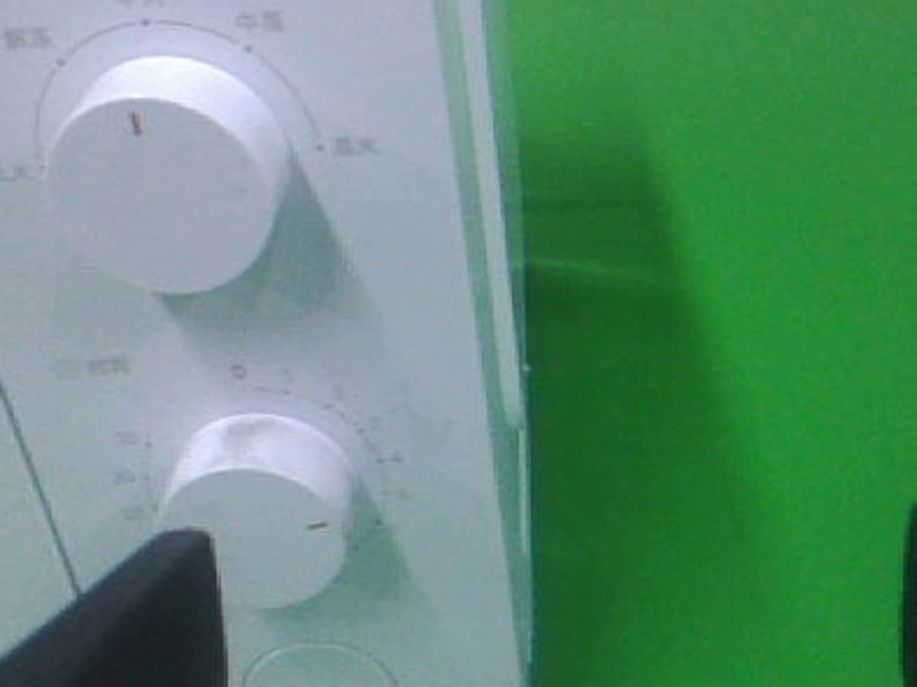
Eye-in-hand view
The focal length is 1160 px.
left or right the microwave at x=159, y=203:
left
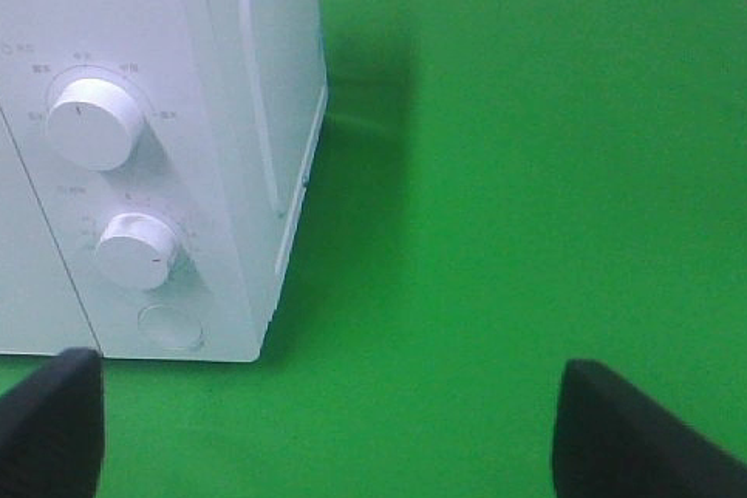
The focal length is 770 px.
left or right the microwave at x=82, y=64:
left
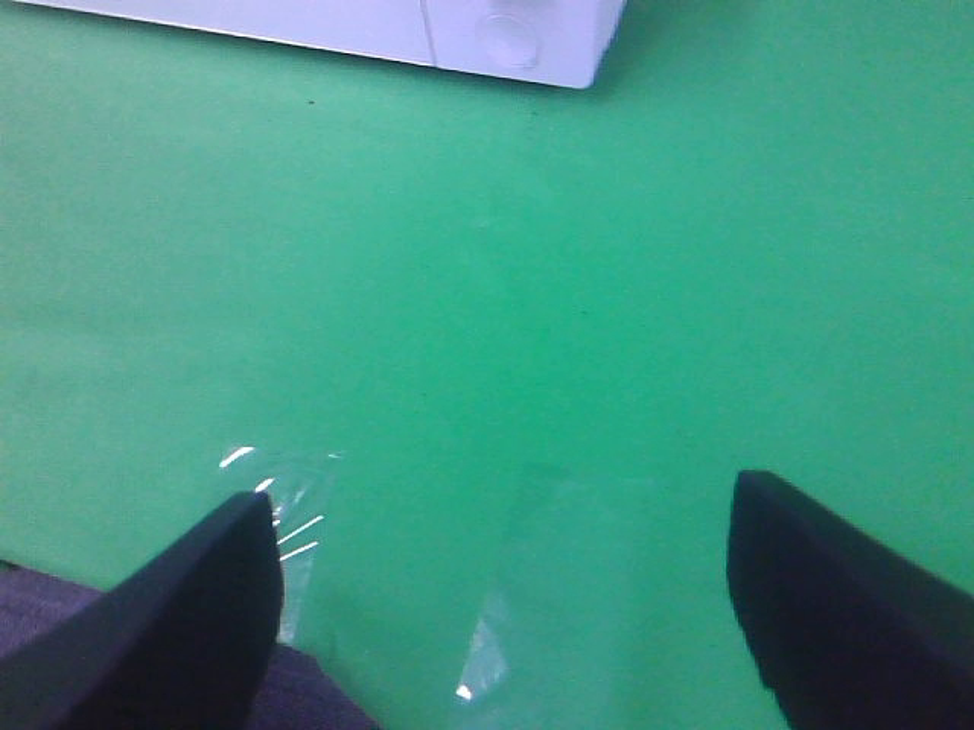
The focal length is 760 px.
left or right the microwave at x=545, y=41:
right
